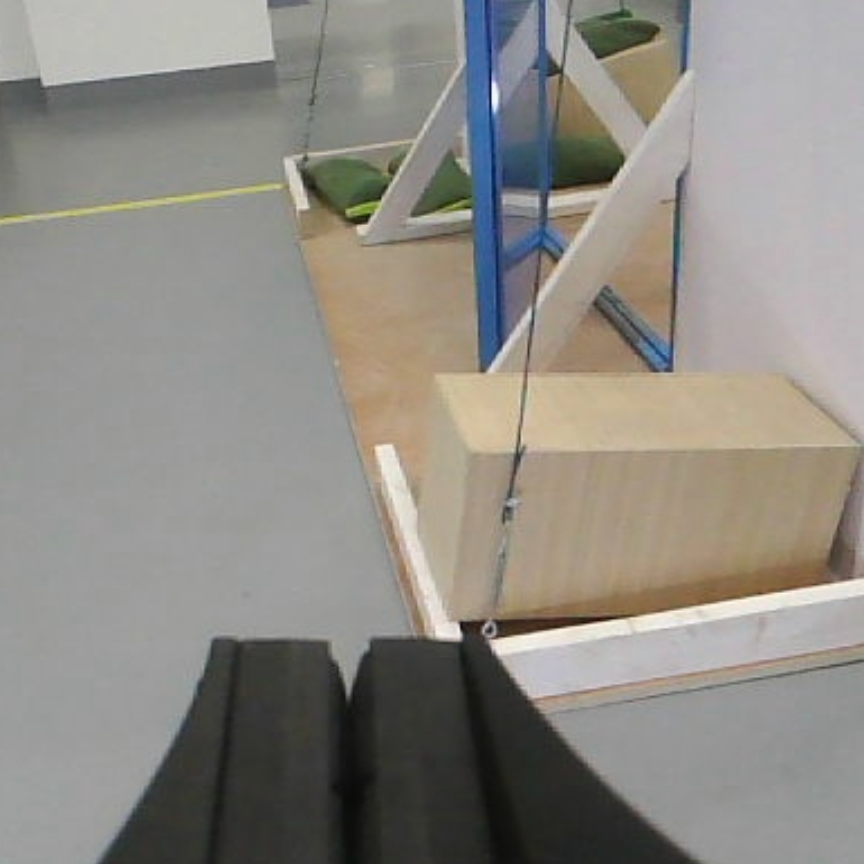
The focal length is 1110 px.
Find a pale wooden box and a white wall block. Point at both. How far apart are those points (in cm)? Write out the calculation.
Pale wooden box: at (676, 490), depth ≈ 134.2 cm
White wall block: at (847, 41), depth ≈ 126.1 cm
Difference in the image plane ≈ 53.9 cm
Depth difference = 134.2 - 126.1 = 8.1 cm
Distance = √(difference in the image plane² + depth difference²) = √(53.9² + 8.1²) = 54.5 cm
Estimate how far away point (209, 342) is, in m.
2.476
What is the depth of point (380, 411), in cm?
208.1
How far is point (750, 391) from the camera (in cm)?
146.1
